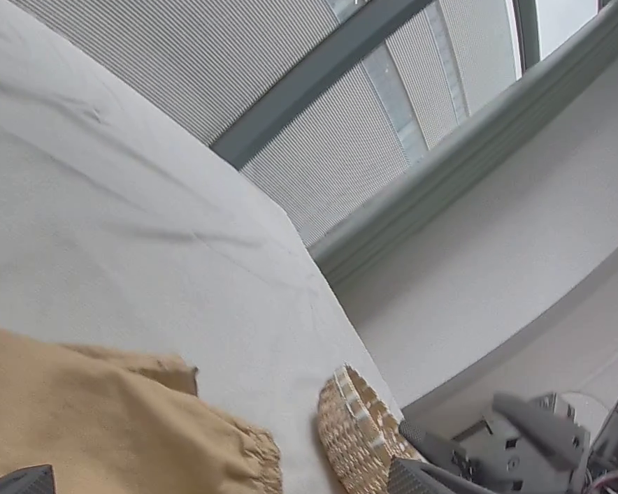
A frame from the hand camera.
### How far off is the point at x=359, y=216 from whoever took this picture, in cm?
183.4

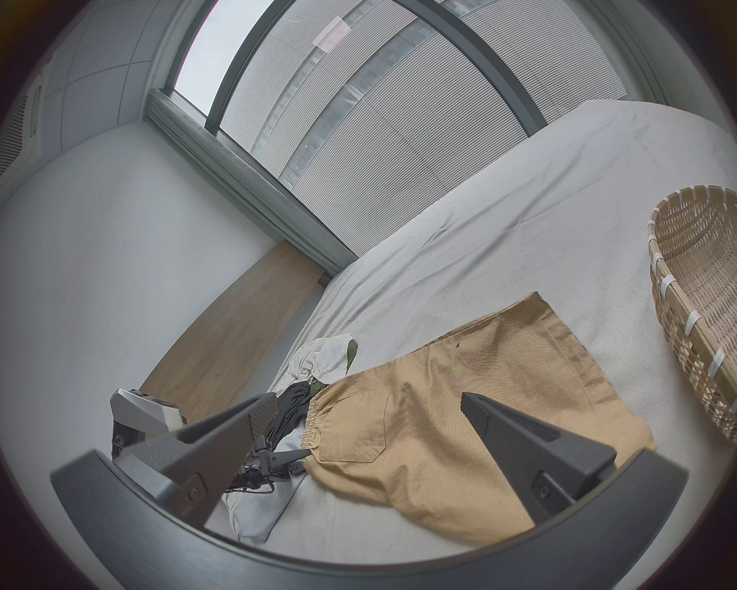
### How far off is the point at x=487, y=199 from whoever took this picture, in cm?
52.7

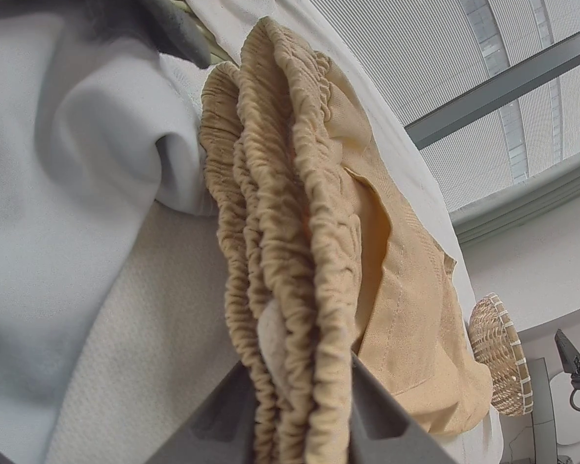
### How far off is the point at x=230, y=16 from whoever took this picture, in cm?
14.5

